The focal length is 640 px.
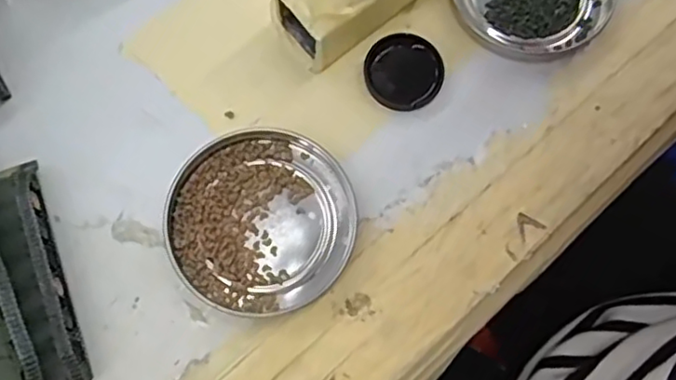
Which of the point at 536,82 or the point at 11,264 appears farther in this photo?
the point at 536,82

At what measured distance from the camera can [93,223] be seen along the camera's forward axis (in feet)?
0.913

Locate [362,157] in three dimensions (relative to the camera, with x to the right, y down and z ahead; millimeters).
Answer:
(11, -14, 290)

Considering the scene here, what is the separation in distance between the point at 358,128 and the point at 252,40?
6.5 cm

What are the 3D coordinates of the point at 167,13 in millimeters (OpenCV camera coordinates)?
(-81, -84, 305)

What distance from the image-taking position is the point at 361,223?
0.928ft

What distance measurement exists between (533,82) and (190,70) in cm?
15.9

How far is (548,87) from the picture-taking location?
30.0cm

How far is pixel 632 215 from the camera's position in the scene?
1.679 feet

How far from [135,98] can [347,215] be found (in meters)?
0.111

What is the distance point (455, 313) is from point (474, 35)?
0.423 feet

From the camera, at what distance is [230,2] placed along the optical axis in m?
0.307

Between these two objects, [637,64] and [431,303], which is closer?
[431,303]

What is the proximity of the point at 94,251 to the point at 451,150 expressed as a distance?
0.163m

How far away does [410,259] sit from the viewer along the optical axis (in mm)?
278

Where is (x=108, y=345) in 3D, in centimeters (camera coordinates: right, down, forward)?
(-9.5, 6.4, 26.7)

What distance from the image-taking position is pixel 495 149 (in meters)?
0.292

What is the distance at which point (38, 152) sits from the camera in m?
0.285

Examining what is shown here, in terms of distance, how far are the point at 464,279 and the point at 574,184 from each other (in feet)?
0.218

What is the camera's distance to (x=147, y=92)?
29.4 centimetres

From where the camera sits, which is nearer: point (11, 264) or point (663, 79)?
point (11, 264)
